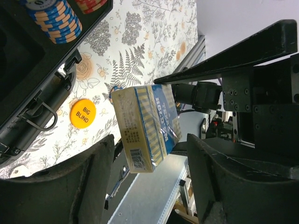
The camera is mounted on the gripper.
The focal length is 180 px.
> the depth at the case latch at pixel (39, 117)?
8.5 inches
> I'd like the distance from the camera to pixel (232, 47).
5.6 inches
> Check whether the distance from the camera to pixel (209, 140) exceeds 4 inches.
yes
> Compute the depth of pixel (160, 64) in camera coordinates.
18.9 inches
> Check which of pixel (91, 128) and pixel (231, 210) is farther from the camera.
pixel (91, 128)
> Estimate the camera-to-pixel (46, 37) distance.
6.9 inches
